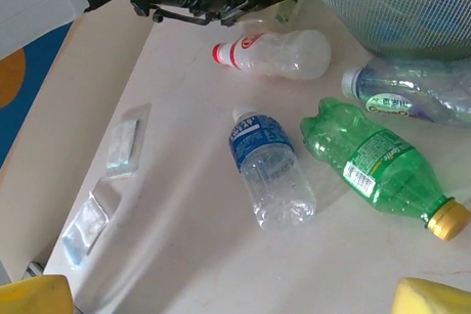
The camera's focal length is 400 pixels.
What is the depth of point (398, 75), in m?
0.356
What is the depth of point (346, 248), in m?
0.376
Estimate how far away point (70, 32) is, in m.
0.772
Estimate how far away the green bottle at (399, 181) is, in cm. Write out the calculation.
Real size ≈ 15.5 cm
Edges: (317, 115), (461, 231)
Apparent size = √((461 - 317)² + (231 - 115)²) = 185 px
Distance = focal length · real size / apparent size = 400 · 15.5 / 185 = 33.5 cm
